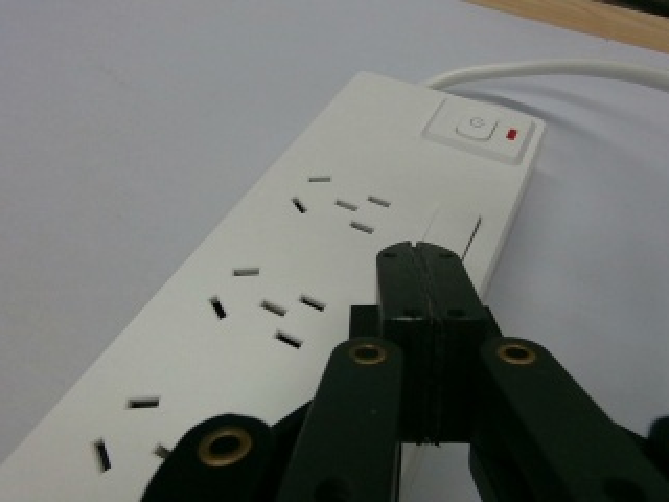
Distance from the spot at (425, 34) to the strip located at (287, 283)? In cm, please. 20.1 centimetres.
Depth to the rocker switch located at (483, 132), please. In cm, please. 16.6 centimetres.
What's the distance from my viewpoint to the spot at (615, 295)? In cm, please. 15.1 centimetres.
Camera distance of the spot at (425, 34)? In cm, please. 26.4 centimetres.
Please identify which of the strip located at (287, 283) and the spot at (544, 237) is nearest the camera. The strip located at (287, 283).
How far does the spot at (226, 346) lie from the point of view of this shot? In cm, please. 12.3 centimetres.
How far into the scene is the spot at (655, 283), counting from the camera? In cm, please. 15.2 centimetres.
